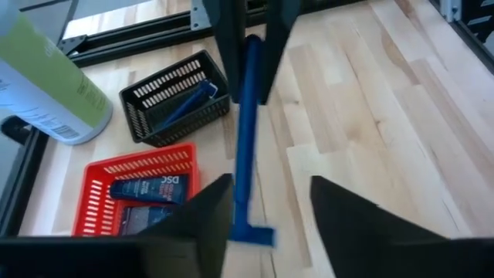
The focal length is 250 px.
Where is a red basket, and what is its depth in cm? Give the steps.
Position in the image: (140, 202)
Edges: (78, 204), (199, 180)
Apparent span = √((199 - 78)² + (204 - 180)²) = 123 px
True span ≈ 15.4 cm
Distance from the camera = focal length × true span / apparent span = 250 × 15.4 / 123 = 31.3 cm
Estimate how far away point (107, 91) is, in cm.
47.6
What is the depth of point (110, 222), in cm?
33.7
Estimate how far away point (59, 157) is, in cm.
41.7
